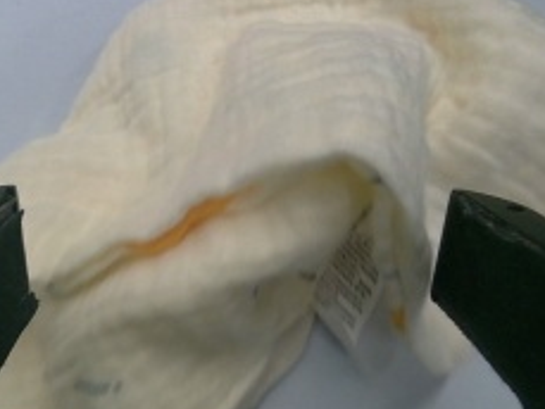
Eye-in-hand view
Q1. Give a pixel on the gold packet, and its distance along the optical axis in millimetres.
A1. I don't see a gold packet.

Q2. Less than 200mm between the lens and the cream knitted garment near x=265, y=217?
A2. yes

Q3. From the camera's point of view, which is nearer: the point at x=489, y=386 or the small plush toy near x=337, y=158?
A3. I can't see the small plush toy here.

